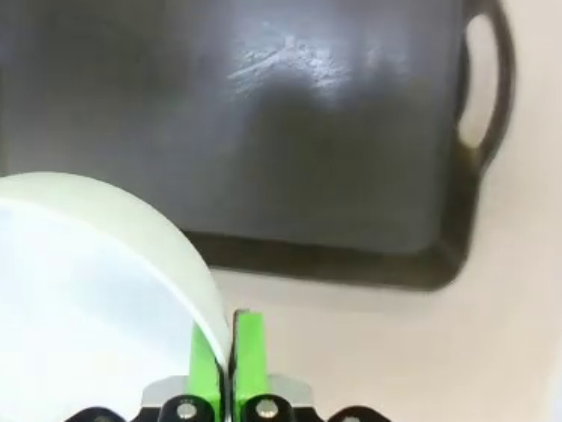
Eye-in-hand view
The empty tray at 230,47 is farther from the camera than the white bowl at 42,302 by 0.196 m.
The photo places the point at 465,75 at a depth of 0.341 m.
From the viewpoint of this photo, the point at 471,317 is 0.403 m away.
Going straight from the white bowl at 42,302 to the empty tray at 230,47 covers 0.245 m.
